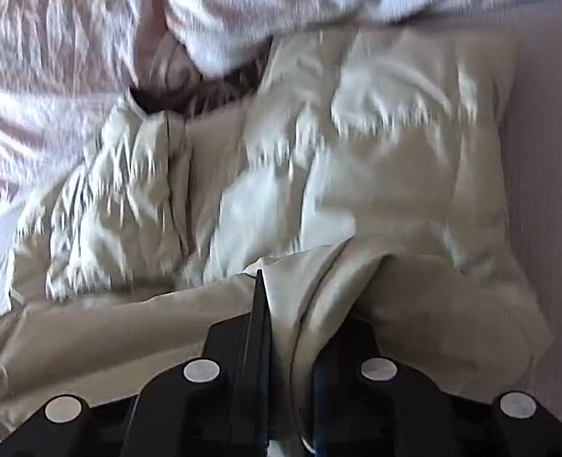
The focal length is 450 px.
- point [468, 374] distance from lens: 4.7 in
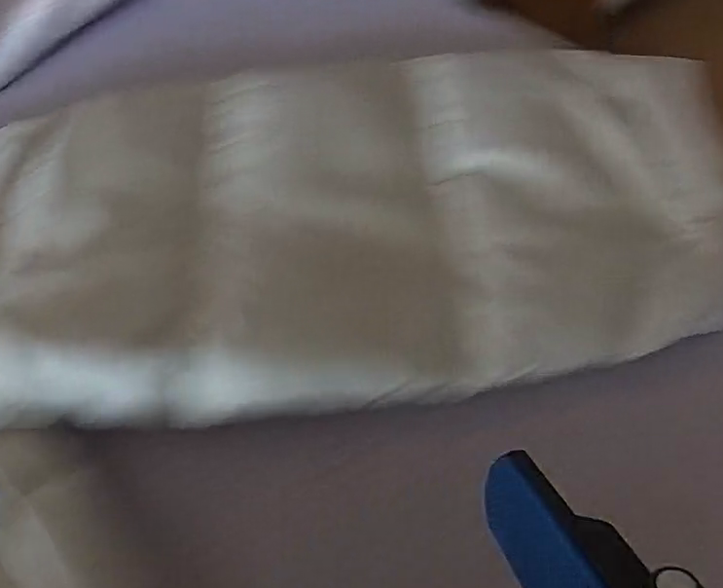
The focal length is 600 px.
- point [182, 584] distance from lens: 7.4 in
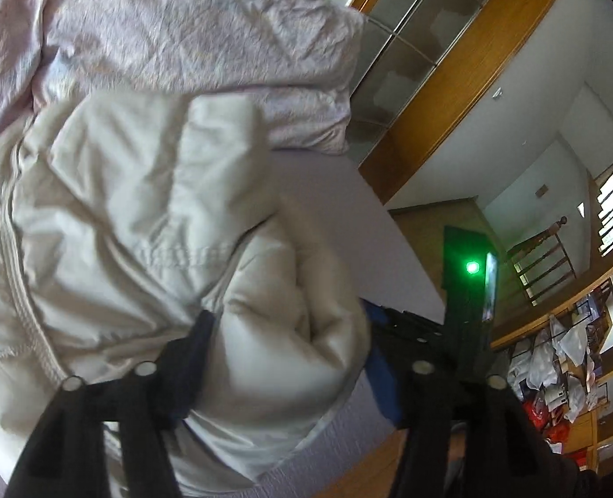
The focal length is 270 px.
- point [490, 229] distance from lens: 113.8 in
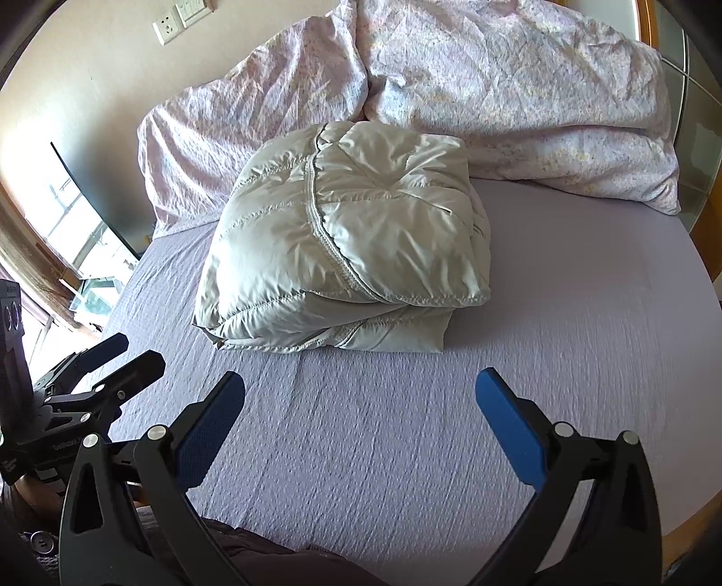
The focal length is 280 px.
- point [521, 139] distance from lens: 12.1 in
